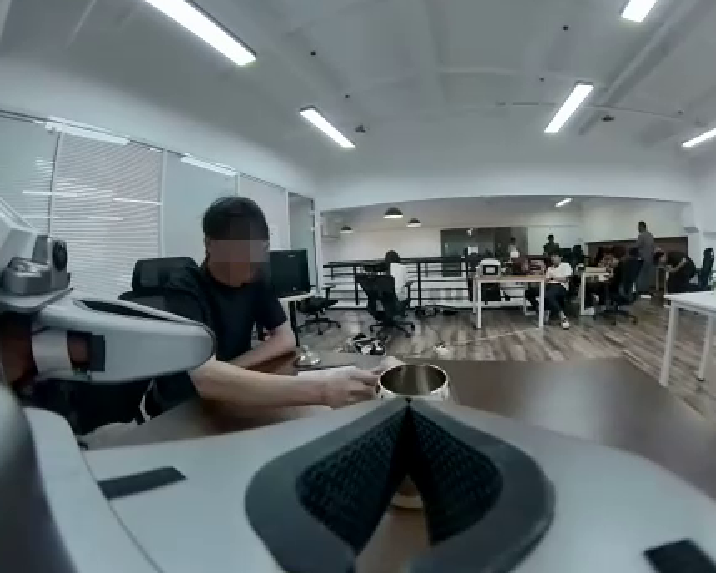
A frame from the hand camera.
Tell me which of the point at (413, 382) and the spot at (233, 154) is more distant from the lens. Of the two, the point at (413, 382) and the spot at (233, 154), the farther is the spot at (233, 154).
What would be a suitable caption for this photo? A person in a dark T-shirt sits at a table and reaches out beside a robot gripper in a busy open office.
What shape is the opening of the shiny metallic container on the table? Round
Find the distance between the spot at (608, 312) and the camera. The spot at (608, 312) sits 9.5 feet from the camera.
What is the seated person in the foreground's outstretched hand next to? A shiny metallic cup or bowl
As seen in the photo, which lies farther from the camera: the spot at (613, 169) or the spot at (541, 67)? Between the spot at (613, 169) and the spot at (541, 67), the object deeper in the scene is the spot at (613, 169).
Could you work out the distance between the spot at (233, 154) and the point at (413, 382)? The distance from the spot at (233, 154) to the point at (413, 382) is 13.0 feet.
